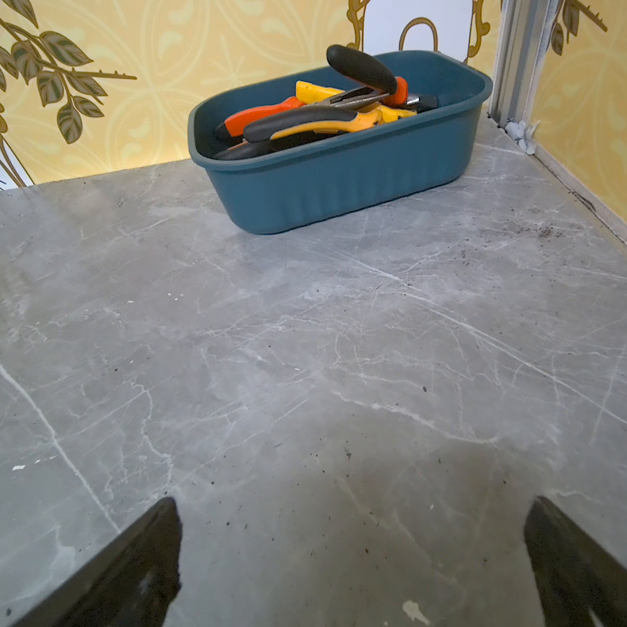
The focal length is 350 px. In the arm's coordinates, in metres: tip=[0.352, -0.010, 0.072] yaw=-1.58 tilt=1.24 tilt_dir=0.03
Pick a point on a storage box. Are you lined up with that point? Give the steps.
Storage box: pixel (348, 174)
Going straight down, the gripper lands at: (364, 573)
Offset right in the image ≈ 0.000 m
Offset up in the image ≈ 0.234 m
Image right, in the arm's axes = (cos(yaw), sin(yaw)) = (cos(-1.58), sin(-1.58)) = (-0.009, -1.000)
Image up, in the arm's axes = (-sin(yaw), cos(yaw)) = (1.000, -0.009)
Move = offset right * image right + offset up * image up = 0.000 * (-0.009, -1.000) + 0.234 * (1.000, -0.009) = (0.234, -0.002) m
New position = tip + move = (0.352, -0.010) + (0.234, -0.002) = (0.586, -0.012) m
Distance to move = sqrt(0.234^2 + (-0.002)^2) = 0.234 m
Lined up (within 0.02 m)? 0.234 >= 0.02, so no
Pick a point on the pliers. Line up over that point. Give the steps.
Pliers: pixel (309, 122)
Going straight down, the gripper lands at: (364, 573)
Offset right in the image ≈ -0.028 m
Offset up in the image ≈ 0.264 m
Image right, in the arm's axes = (cos(yaw), sin(yaw)) = (cos(-1.58), sin(-1.58)) = (-0.009, -1.000)
Image up, in the arm's axes = (-sin(yaw), cos(yaw)) = (1.000, -0.009)
Move = offset right * image right + offset up * image up = -0.028 * (-0.009, -1.000) + 0.264 * (1.000, -0.009) = (0.264, 0.026) m
New position = tip + move = (0.352, -0.010) + (0.264, 0.026) = (0.616, 0.016) m
Distance to move = sqrt(0.264^2 + 0.026^2) = 0.265 m
Lined up to begin with (within 0.02 m)? 0.265 >= 0.02, so no
